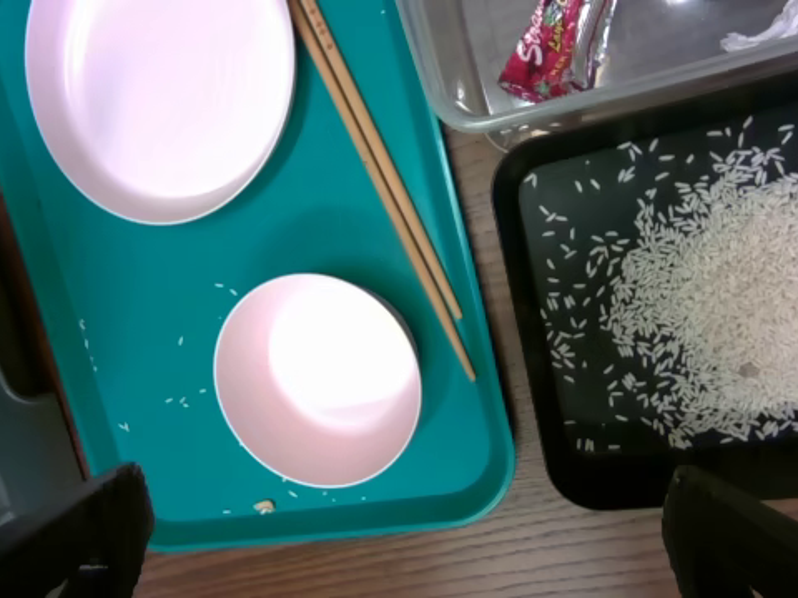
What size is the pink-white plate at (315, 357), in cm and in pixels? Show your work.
Real size ≈ 12.6 cm
Opposite edges: (318, 274), (318, 485)
Size in the image = 485 − 274 = 211 px
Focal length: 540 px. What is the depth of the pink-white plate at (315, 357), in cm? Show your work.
Depth = focal length × real size / size in the image = 540 × 12.6 / 211 = 32.2 cm
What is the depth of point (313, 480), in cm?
32.2
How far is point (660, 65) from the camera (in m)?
0.254
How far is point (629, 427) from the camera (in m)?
0.292
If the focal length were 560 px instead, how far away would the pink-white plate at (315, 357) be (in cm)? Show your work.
Depth = focal length × real size / size in the image = 560 × 12.6 / 211 = 33.4 cm
